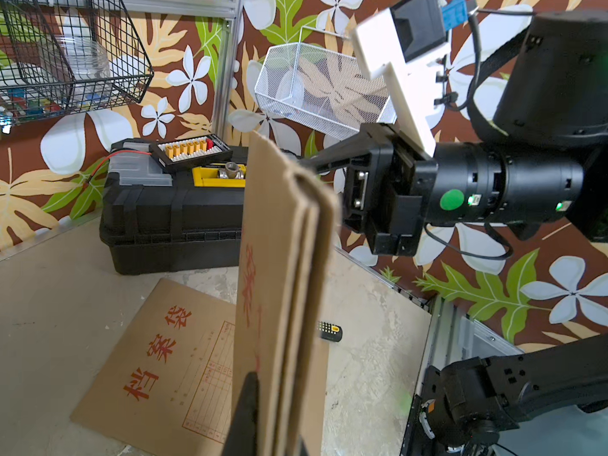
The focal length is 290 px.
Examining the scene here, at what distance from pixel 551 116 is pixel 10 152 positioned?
68.1 centimetres

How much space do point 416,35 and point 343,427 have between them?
1.605 feet

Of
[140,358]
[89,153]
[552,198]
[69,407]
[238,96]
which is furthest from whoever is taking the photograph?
[238,96]

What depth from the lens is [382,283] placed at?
2.396 feet

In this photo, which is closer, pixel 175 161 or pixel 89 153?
pixel 175 161

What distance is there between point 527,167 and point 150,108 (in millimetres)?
689

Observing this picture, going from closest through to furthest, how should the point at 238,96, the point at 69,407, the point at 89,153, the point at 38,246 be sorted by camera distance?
1. the point at 69,407
2. the point at 38,246
3. the point at 89,153
4. the point at 238,96

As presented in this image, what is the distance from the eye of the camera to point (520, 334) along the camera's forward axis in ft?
2.296

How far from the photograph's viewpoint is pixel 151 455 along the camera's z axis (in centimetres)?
34.7

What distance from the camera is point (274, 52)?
23.23 inches

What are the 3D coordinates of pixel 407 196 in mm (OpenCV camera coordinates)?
(62, -18, 187)

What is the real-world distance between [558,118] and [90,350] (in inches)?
22.56

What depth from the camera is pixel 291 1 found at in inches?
24.69

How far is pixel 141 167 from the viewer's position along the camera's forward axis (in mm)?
456

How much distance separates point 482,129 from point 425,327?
1.774 feet

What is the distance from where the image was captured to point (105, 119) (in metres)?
0.541

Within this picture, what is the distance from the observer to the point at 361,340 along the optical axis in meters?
0.589

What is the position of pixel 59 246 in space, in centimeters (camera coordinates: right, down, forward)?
(-47.9, 3.3, 50.2)

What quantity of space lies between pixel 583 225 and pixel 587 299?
0.521 meters

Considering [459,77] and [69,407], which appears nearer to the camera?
[69,407]

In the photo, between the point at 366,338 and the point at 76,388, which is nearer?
the point at 76,388

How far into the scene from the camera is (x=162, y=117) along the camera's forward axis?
66.4 centimetres

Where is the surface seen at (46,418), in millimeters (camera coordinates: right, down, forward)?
(-334, 231, 330)
